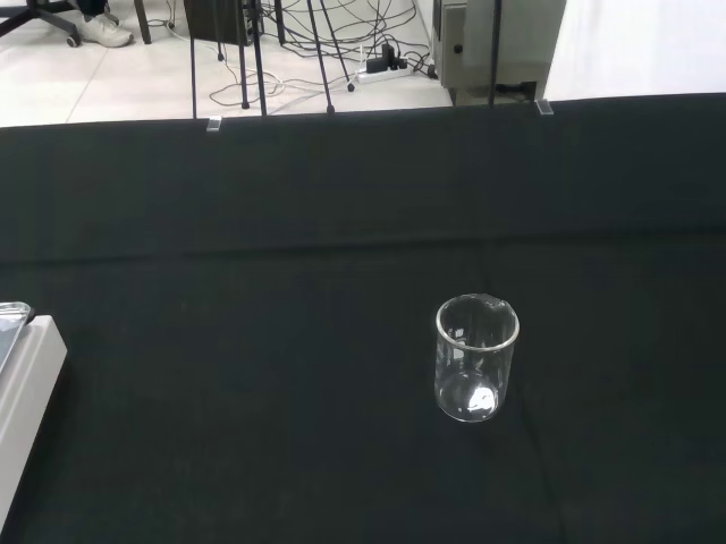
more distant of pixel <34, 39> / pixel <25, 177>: Pixel <34, 39>
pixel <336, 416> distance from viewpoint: 61.6 cm
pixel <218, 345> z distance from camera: 68.2 cm
